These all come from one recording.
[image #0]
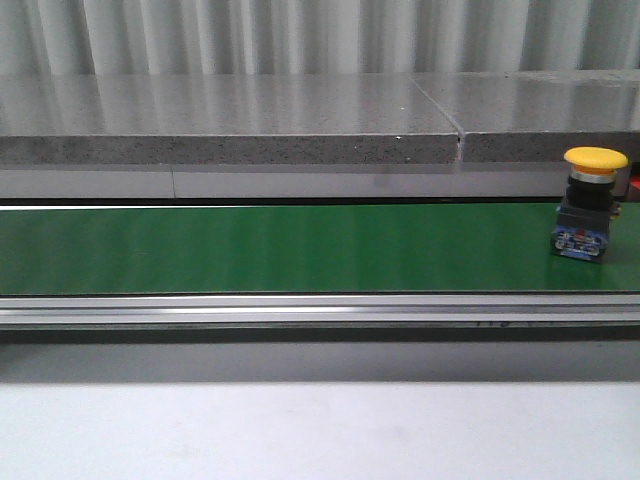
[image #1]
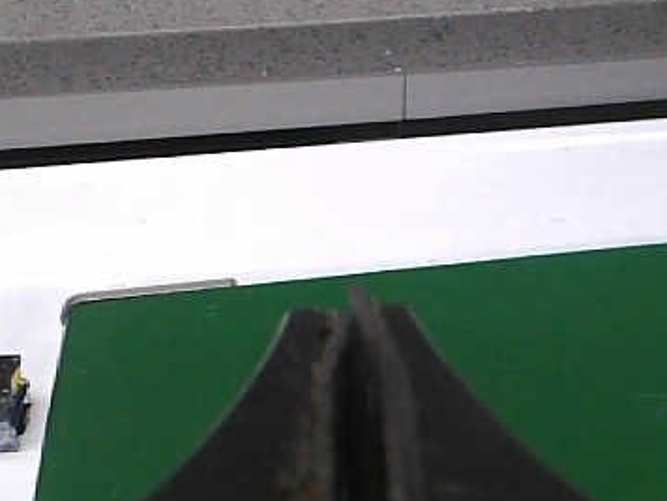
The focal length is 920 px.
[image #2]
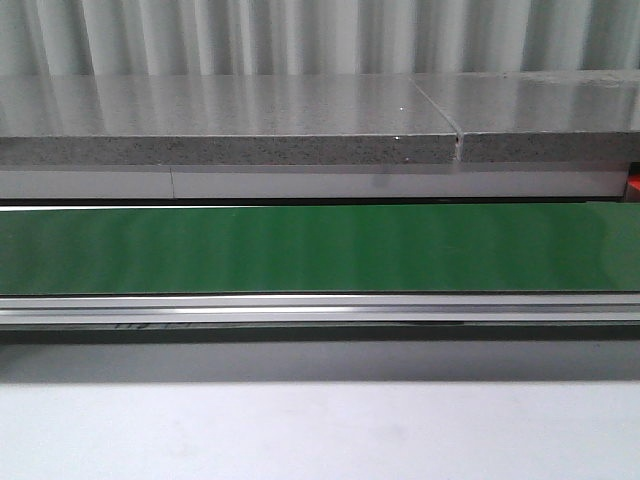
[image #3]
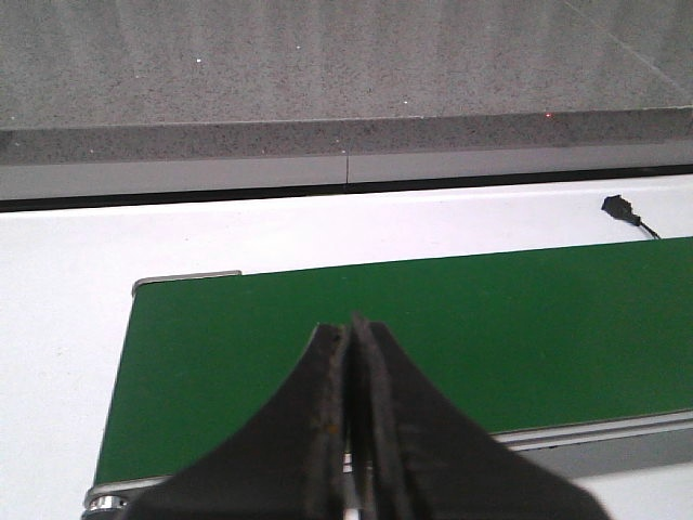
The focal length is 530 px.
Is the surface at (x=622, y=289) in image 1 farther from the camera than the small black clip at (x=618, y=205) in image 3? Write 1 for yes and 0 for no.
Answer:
0
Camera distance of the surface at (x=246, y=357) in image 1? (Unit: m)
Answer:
Approximately 0.405 m
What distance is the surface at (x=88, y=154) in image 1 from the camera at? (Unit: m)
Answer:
Approximately 0.620 m
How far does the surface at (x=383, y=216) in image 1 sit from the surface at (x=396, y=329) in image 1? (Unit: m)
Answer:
Approximately 0.469 m
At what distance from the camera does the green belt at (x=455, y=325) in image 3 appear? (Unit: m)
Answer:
Approximately 0.372 m
